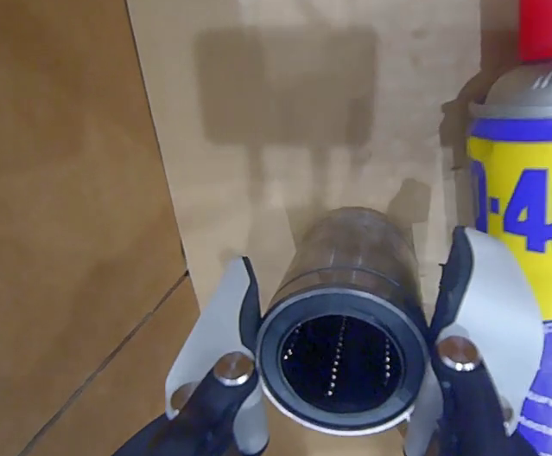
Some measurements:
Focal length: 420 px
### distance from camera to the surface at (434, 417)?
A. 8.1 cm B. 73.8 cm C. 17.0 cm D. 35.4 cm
A

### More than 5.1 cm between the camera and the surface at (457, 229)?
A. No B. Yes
B

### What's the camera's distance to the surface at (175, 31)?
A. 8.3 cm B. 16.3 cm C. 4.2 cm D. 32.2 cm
B

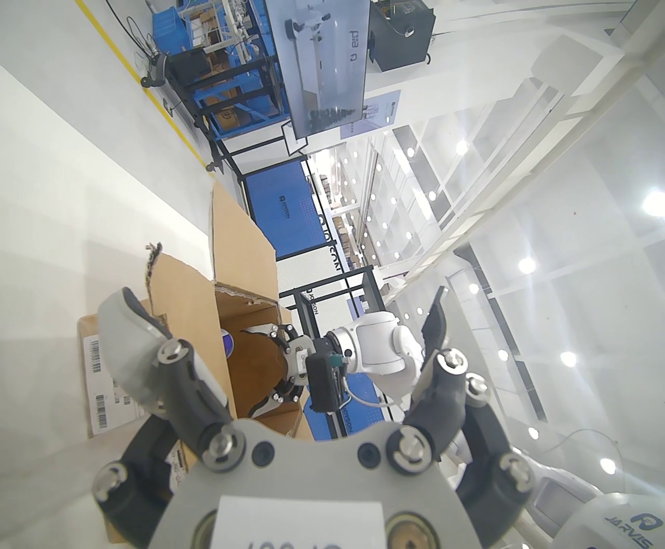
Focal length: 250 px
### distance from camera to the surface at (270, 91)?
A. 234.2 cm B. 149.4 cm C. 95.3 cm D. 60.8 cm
A

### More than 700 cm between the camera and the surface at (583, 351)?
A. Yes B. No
B

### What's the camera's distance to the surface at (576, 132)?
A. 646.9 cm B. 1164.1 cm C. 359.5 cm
C

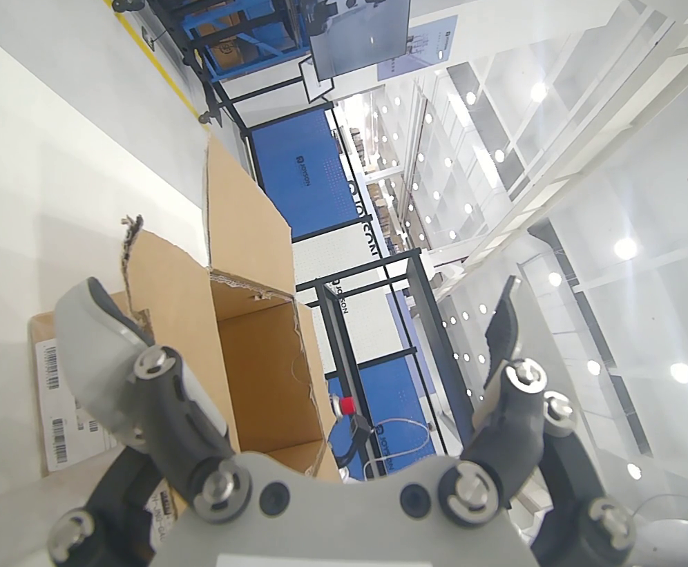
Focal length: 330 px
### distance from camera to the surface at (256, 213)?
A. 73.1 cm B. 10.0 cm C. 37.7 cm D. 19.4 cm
C

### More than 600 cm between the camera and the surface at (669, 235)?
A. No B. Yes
A

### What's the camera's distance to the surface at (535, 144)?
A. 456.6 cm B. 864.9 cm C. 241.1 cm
A

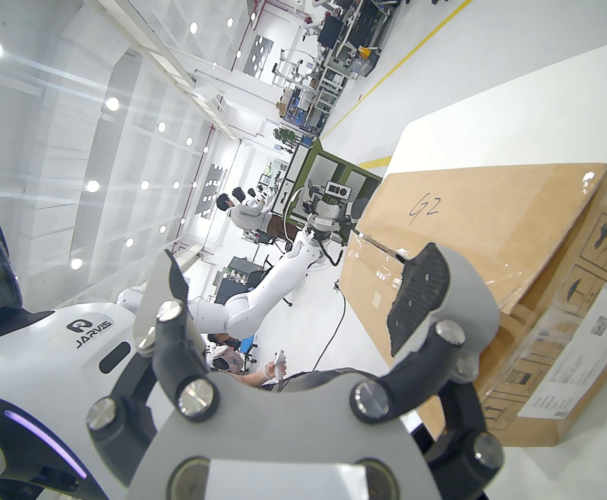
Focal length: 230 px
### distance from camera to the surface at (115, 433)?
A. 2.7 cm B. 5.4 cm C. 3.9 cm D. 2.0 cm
B

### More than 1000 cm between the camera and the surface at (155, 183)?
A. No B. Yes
A

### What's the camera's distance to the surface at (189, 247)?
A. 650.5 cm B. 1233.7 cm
A

